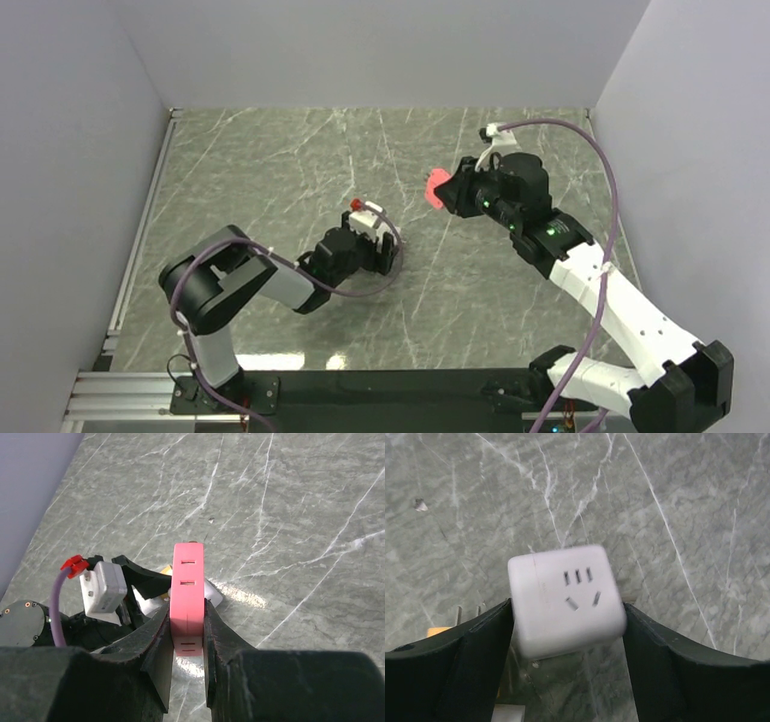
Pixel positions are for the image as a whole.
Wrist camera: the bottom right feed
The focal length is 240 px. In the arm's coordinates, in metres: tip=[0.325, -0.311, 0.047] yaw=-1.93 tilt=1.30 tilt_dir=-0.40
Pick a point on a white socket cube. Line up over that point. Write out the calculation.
White socket cube: at (562, 595)
Where the gripper would land: (567, 607)
Offset right in the picture ≈ -0.006 m
Offset up in the picture ≈ -0.002 m
Picture right, in the arm's axes = (cos(yaw), sin(yaw)) = (cos(-1.93), sin(-1.93)) = (-0.352, -0.936)
Picture up, in the arm's axes = (-sin(yaw), cos(yaw)) = (0.936, -0.352)
Move = offset right × picture right + offset up × picture up = -0.006 × (-0.352, -0.936) + (-0.002) × (0.936, -0.352) = (0.000, 0.006) m
Target = tip + move = (0.325, -0.311) + (0.000, 0.006) = (0.325, -0.305) m
Distance to move = √(0.000² + 0.006²) = 0.006 m
Lined up already (within 0.02 m)? 0.006 < 0.02, so yes
